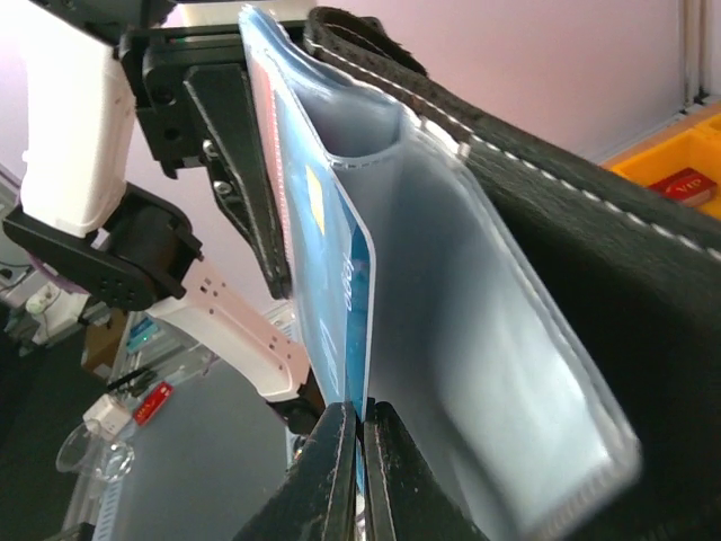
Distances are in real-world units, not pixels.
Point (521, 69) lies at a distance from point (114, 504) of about 38.6 in.
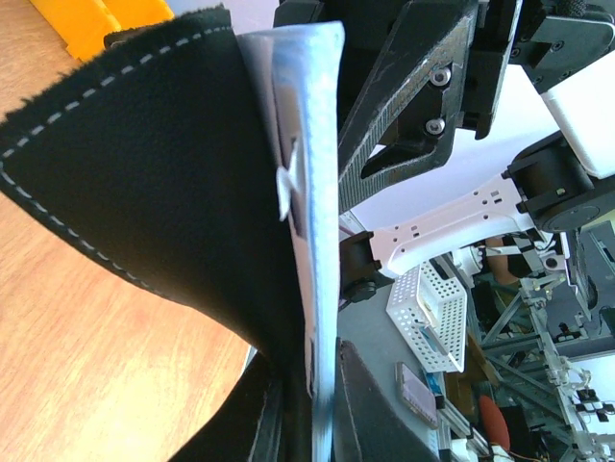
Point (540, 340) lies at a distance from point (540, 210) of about 133.4 in.
